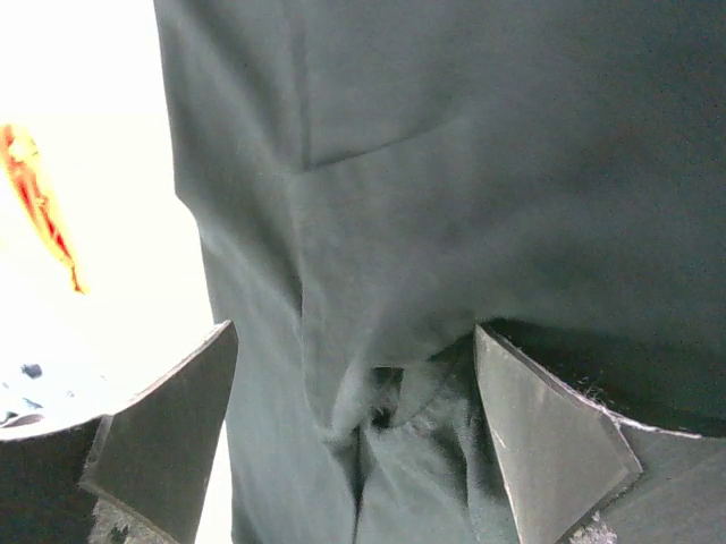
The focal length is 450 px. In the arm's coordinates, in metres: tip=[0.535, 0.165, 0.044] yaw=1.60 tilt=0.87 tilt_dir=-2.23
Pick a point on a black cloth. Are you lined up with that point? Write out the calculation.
Black cloth: at (406, 172)
Going straight down, the gripper lands at: (382, 320)
Gap right in the picture ~ 0.004 m
Gap up in the picture ~ 0.052 m
Picture right, in the arm's axes = (cos(yaw), sin(yaw)) = (cos(1.60), sin(1.60)) = (-0.029, 1.000)
Picture up, in the arm's axes = (-sin(yaw), cos(yaw)) = (-1.000, -0.029)
Move = gap right * picture right + gap up * picture up = 0.004 * (-0.029, 1.000) + 0.052 * (-1.000, -0.029) = (-0.052, 0.002) m
New position = tip + move = (0.535, 0.165) + (-0.052, 0.002) = (0.483, 0.167) m
Distance to move = sqrt((-0.052)**2 + 0.002**2) = 0.052 m
Lined up (within 0.02 m)? 0.052 >= 0.02, so no
